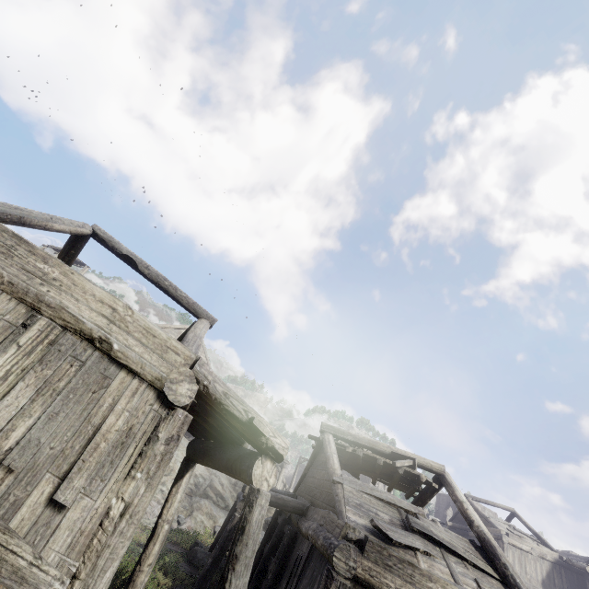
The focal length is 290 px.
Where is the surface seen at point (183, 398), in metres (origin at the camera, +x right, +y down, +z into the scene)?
(-1.81, 1.69, 4.81)

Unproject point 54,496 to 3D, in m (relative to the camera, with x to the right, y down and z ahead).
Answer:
(-2.95, 2.48, 3.62)

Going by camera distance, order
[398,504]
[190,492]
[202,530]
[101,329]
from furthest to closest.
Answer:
[190,492] > [202,530] > [398,504] > [101,329]

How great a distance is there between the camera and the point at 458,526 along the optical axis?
29.6 m

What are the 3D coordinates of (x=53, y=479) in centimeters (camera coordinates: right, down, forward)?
(-307, 236, 375)

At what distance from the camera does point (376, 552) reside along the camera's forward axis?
667cm

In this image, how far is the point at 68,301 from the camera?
4.50m

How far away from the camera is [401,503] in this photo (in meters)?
8.80

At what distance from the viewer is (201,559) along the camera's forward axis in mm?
12758

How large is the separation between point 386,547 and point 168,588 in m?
7.30

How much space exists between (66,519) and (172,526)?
16.6 m

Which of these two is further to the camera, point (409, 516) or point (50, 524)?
point (409, 516)

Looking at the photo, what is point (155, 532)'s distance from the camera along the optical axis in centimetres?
762

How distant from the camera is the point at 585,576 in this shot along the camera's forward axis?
23.4m

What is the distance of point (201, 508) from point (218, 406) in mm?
19170

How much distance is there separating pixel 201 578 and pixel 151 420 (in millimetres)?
8600

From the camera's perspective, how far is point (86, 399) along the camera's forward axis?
4250 millimetres

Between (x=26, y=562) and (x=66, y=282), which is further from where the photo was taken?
(x=66, y=282)

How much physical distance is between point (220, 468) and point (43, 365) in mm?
4196

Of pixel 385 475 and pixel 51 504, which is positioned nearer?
pixel 51 504

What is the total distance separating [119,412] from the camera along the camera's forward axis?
14.3ft

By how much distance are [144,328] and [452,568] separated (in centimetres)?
905

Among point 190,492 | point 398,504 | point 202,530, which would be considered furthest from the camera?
point 190,492
